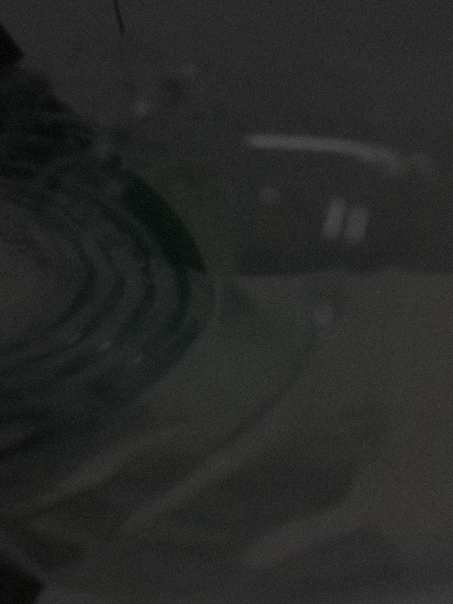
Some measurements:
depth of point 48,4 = 422 mm
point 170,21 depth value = 404 mm
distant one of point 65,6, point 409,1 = point 65,6
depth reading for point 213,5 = 391 mm
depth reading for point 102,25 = 420 mm
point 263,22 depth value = 386 mm
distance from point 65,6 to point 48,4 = 13 mm
